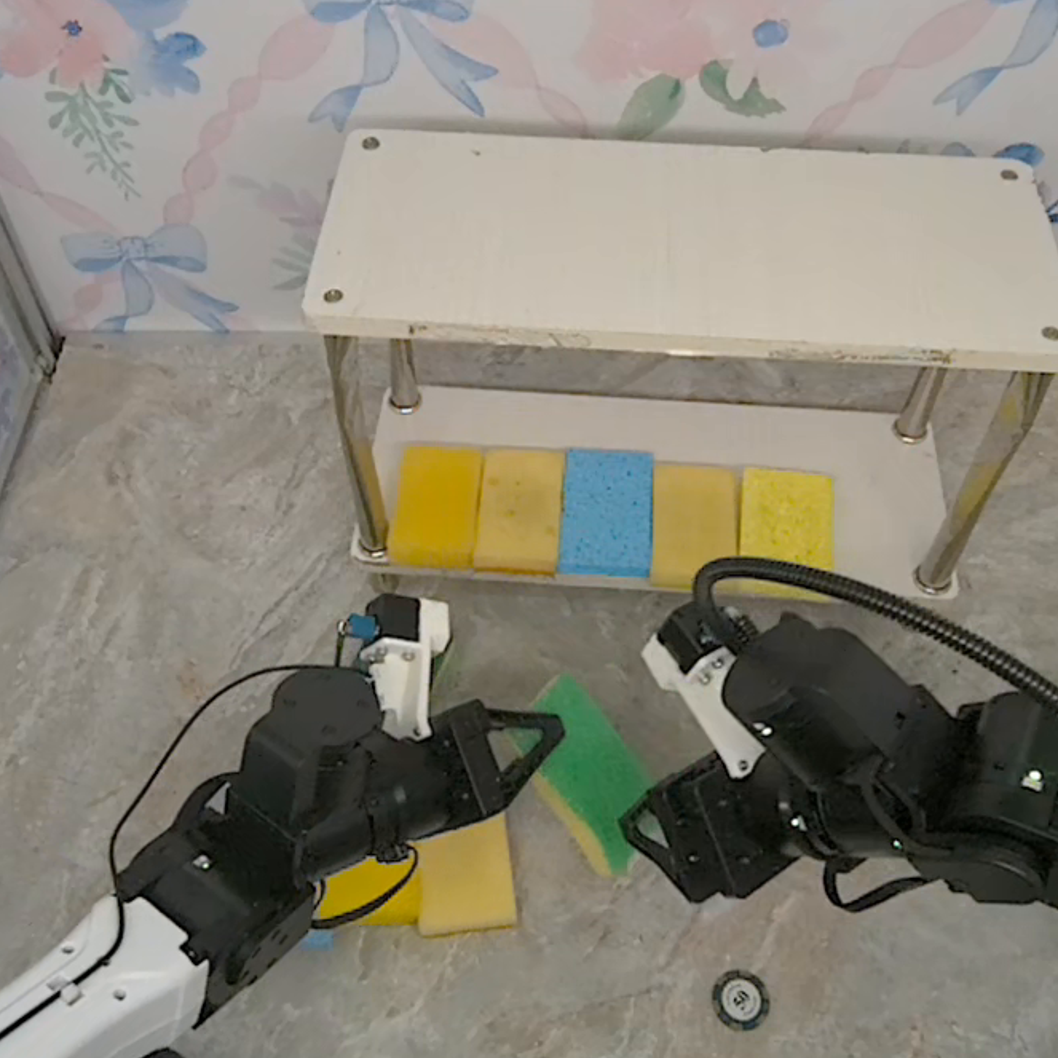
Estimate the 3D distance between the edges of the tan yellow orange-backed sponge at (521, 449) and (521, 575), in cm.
11.5
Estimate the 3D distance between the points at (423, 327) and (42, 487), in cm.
54.6
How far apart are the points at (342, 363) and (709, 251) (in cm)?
25.9
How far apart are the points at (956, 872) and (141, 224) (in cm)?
95.3
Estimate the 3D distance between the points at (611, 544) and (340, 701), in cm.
39.5
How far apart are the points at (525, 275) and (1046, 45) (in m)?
0.55
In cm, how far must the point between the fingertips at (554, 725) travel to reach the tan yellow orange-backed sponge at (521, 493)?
26.6
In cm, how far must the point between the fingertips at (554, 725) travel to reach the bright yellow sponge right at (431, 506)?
26.1
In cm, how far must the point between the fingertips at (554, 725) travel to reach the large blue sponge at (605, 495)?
27.4
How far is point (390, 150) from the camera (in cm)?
87.0
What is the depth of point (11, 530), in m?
1.09
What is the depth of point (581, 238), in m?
0.81
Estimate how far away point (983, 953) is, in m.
0.85
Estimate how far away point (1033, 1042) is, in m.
0.81
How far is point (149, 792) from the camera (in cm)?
66.8
